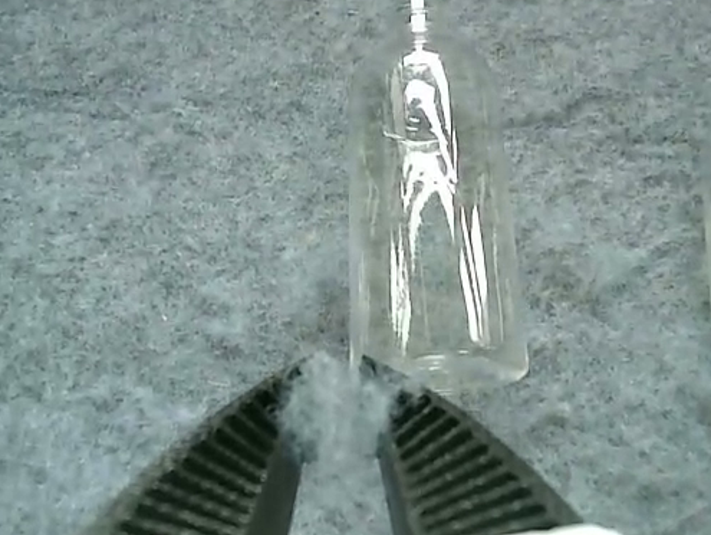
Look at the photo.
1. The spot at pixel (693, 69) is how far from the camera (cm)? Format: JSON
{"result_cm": 21}
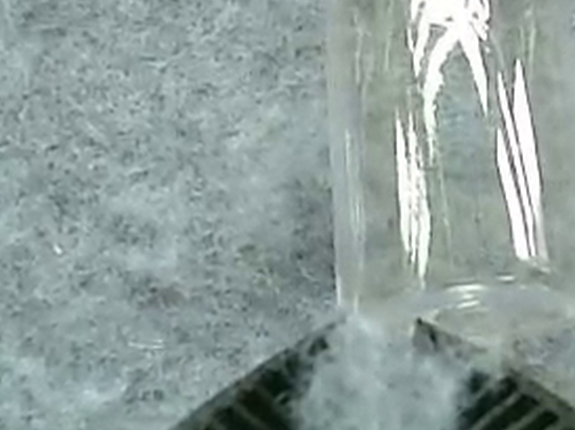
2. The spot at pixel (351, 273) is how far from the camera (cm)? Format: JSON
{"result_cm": 17}
